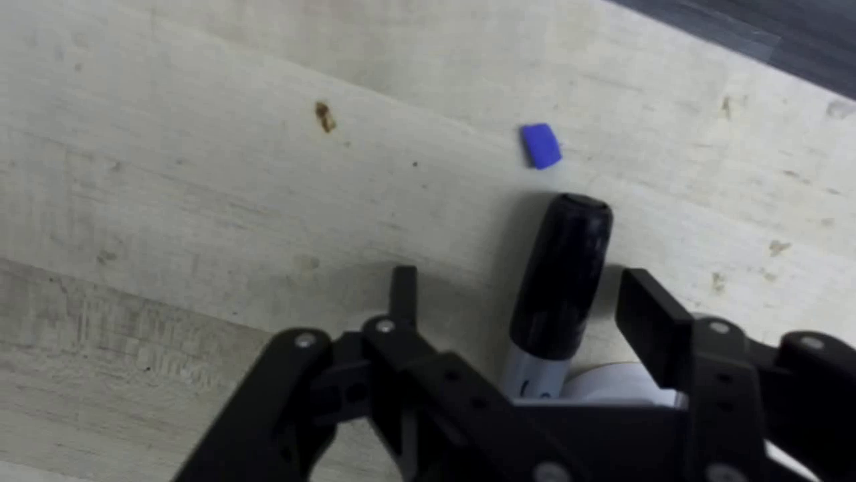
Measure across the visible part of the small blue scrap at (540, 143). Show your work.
Actual span: about 1.3 cm
Edges: (533, 125), (550, 165)
Span in pixels = sqrt((550 - 533)^2 + (165 - 125)^2) = 43 px
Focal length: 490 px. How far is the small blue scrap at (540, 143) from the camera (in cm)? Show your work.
Distance = focal length * actual span / span in pixels = 490 * 1.3 / 43 = 14.8 cm
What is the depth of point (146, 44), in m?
0.14
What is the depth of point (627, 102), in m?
0.15
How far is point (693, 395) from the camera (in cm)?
9.0
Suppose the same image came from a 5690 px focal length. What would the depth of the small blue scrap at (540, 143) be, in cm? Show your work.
Distance = focal length * actual span / span in pixels = 5690 * 1.3 / 43 = 172.0 cm
